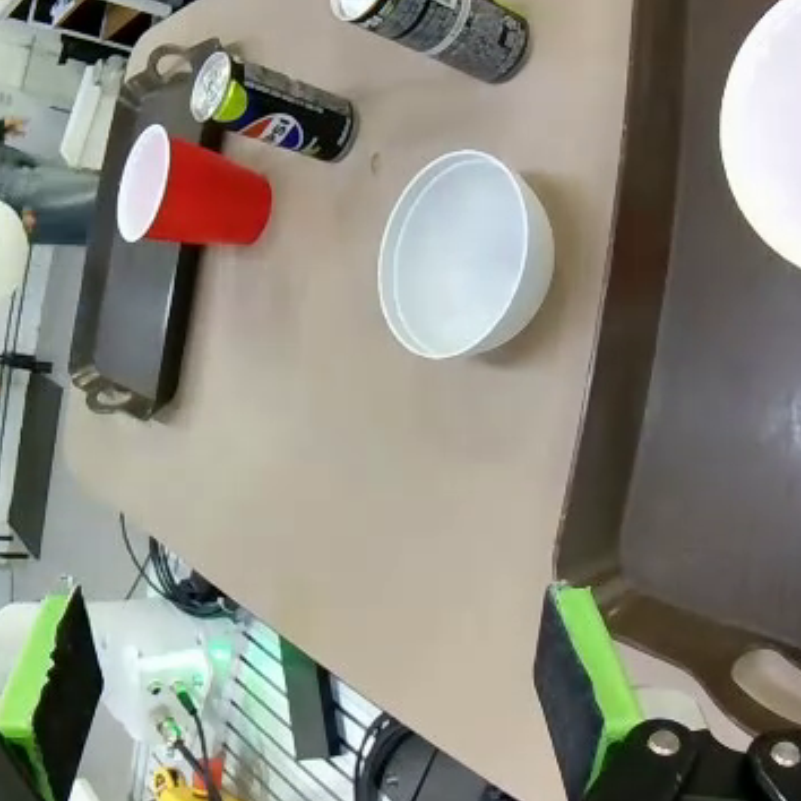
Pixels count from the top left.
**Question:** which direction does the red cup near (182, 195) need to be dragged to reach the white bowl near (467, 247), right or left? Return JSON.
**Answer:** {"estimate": "right"}

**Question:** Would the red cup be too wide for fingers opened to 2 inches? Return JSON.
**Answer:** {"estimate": true}

